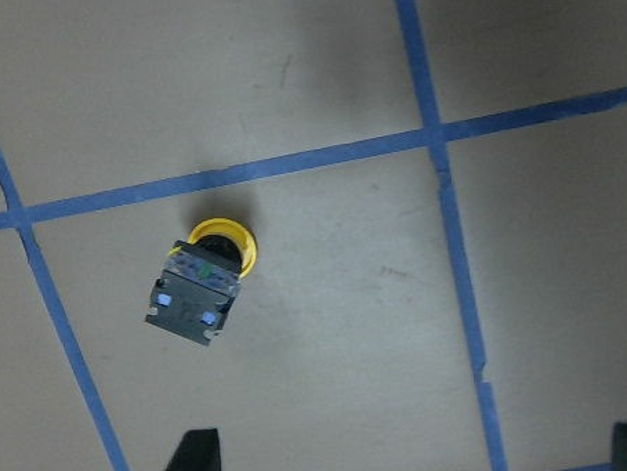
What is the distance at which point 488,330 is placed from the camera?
38.1 cm

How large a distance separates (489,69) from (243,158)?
5.55 inches

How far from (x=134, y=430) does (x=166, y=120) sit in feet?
0.669

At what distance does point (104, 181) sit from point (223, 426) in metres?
0.171

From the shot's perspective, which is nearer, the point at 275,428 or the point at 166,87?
the point at 166,87

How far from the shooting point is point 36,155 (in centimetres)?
36.6

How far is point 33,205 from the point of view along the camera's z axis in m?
0.377

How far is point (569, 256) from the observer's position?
1.180 feet

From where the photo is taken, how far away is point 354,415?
16.11 inches

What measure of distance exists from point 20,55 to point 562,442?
15.44 inches

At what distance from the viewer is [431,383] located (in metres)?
0.396

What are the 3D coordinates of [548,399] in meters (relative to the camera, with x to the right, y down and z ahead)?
(0.147, 0.103, 0.394)

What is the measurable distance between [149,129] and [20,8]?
0.088 m

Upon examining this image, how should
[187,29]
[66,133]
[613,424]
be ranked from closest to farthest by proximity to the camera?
1. [187,29]
2. [66,133]
3. [613,424]

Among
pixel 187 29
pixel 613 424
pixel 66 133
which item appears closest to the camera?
pixel 187 29

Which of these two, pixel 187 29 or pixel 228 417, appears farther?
pixel 228 417

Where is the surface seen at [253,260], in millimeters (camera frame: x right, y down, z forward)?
(-34, 14, 373)

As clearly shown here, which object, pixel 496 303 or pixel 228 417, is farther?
pixel 228 417

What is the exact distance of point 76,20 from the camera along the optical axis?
0.338 metres

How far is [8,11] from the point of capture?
0.340 metres

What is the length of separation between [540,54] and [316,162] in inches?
5.18

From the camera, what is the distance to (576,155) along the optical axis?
1.112 ft

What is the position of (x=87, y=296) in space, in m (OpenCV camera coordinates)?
(-0.134, 0.036, 0.395)
